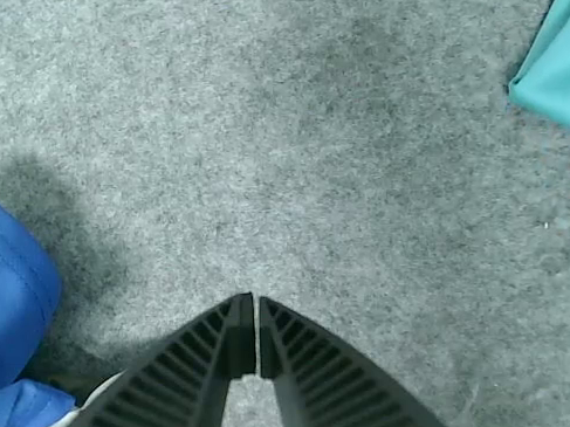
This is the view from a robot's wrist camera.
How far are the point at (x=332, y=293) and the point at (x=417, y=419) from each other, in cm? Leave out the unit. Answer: 17.3
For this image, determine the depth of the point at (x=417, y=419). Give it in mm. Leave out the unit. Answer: 86
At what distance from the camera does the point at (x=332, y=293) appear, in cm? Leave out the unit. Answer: 25.8
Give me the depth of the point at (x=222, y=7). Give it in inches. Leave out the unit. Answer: 10.5
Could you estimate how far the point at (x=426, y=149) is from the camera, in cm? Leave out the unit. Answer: 25.4
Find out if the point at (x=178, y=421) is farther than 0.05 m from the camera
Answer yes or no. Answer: Yes
